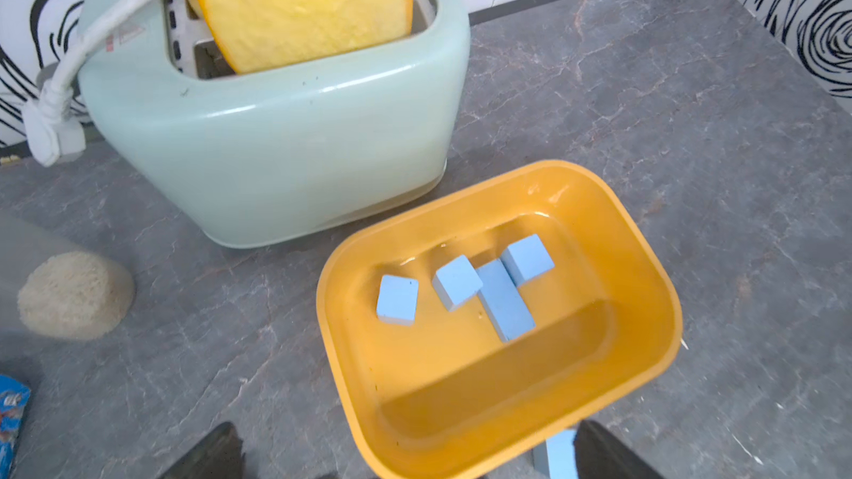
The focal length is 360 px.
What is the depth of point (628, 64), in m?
0.425
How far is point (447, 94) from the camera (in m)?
0.230
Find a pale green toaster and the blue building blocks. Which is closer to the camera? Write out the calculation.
Pale green toaster: pixel (286, 151), depth ~ 21.6 cm
Blue building blocks: pixel (506, 300), depth ~ 29.8 cm
Depths: 21.6 < 29.8
Closer: pale green toaster
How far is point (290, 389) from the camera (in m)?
0.285
